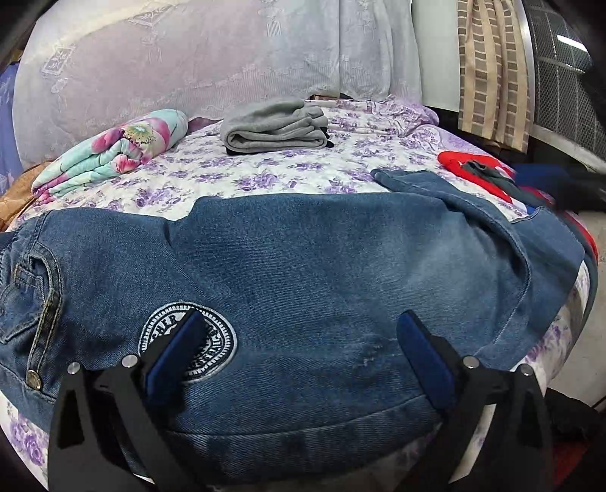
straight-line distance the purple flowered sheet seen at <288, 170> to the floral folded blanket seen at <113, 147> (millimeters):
413
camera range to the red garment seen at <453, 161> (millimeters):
410
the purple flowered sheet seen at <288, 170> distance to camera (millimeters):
349
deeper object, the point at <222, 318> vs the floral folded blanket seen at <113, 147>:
floral folded blanket seen at <113, 147>
